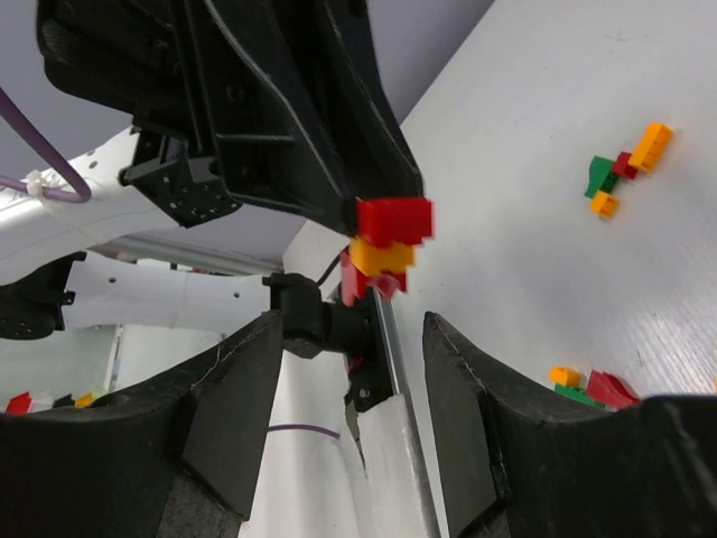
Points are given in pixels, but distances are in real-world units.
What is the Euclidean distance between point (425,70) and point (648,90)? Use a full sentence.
The real-world distance between point (425,70) and point (648,90) is approximately 33.6 centimetres.
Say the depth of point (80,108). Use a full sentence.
Relative to the camera, point (80,108) sits at a depth of 57.3 centimetres.
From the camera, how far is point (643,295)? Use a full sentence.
From the lens, point (643,295) is about 30.4 centimetres away.
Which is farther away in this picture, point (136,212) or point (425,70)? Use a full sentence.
Of point (136,212) and point (425,70), the one sitting further away is point (425,70).
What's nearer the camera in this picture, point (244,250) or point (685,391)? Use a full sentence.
Out of point (244,250) and point (685,391), closest to the camera is point (685,391).
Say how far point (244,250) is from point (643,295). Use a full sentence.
The distance from point (244,250) to point (643,295) is 71.1 centimetres.
